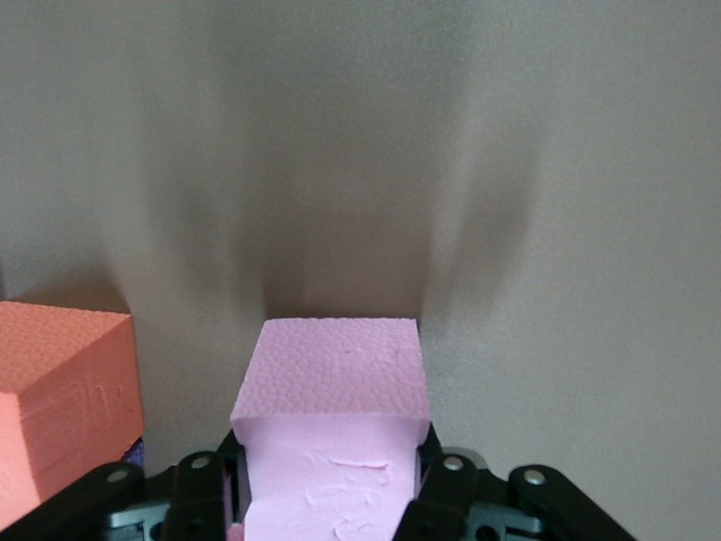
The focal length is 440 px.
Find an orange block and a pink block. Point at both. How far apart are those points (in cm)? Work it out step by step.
Orange block: at (71, 410), depth ≈ 15.9 cm
Pink block: at (331, 416), depth ≈ 12.6 cm
Difference in the image plane ≈ 9.9 cm
Depth difference = 15.9 − 12.6 = 3.3 cm
Distance = √(difference in the image plane² + depth difference²) = √(9.9² + 3.3²) = 10.4 cm
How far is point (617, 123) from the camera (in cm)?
14.8
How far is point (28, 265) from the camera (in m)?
0.186
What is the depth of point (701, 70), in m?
0.141
